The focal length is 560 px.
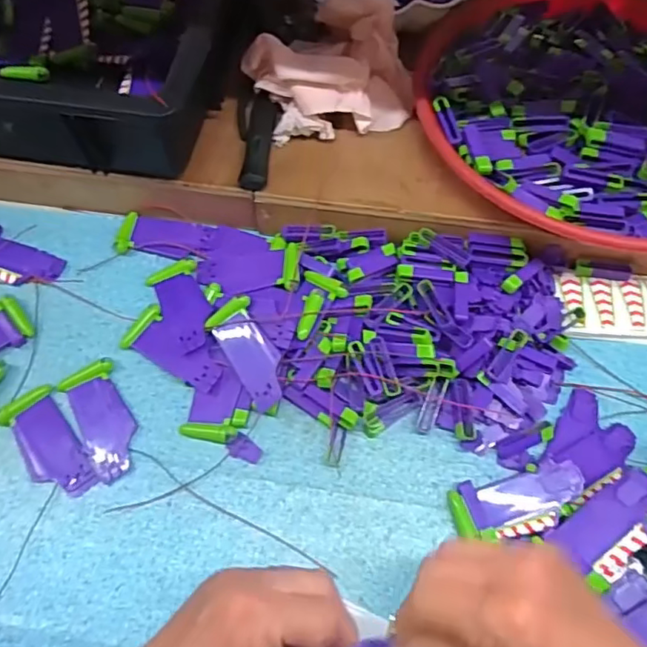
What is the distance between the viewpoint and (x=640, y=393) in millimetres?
454

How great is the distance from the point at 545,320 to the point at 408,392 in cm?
12.5

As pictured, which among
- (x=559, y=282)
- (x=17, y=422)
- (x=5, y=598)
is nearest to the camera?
(x=5, y=598)

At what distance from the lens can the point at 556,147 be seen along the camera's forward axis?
449 millimetres

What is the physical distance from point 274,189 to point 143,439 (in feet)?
0.723

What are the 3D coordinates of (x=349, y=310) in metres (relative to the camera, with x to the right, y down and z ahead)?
(0.021, -0.013, 0.457)

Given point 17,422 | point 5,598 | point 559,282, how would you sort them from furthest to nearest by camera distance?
point 559,282
point 17,422
point 5,598

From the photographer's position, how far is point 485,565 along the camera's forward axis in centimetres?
27.3

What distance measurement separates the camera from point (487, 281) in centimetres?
45.9

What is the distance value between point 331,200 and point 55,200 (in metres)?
0.250

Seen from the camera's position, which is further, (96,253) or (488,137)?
(96,253)

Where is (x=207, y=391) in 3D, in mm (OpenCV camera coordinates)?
(-89, 50, 435)

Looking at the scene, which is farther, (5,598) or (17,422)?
(17,422)

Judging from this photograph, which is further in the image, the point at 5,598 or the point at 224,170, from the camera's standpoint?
the point at 224,170

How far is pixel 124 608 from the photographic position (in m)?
0.388

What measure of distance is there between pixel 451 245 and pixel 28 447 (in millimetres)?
364

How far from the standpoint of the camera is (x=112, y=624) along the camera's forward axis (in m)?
0.385

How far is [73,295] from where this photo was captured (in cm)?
47.9

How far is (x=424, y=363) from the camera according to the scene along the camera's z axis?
0.428 m

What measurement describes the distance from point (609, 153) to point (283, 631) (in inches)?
16.08

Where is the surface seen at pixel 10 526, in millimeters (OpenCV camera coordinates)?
(-220, 140, 406)

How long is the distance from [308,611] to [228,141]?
1.202 ft

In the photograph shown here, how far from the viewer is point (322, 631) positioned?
26.7 cm
